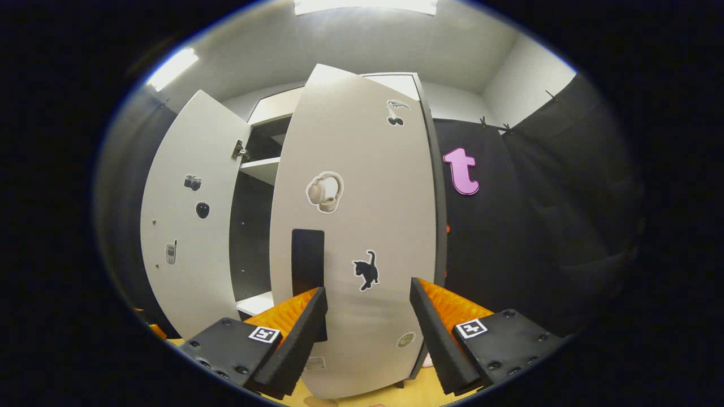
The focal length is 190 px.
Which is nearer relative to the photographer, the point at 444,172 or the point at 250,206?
the point at 250,206

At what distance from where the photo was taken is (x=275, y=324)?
77 millimetres

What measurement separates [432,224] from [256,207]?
1.793ft

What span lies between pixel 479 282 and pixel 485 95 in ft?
7.046

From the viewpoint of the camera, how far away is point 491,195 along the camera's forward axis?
786 mm

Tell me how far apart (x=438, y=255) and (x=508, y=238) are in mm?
763

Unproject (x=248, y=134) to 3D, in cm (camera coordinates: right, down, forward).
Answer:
(-35.7, -26.0, 43.8)

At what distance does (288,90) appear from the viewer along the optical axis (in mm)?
458

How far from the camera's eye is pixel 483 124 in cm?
92.4

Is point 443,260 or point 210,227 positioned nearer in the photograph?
point 443,260

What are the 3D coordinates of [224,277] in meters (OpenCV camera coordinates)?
(-0.395, 0.226, 0.369)

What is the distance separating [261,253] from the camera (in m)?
0.567

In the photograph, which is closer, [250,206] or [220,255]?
[220,255]

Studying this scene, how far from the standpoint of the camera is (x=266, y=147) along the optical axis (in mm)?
543

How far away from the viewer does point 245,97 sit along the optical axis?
4.740 feet

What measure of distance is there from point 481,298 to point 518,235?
0.419 m

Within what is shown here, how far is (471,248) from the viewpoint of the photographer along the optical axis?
74.2 cm
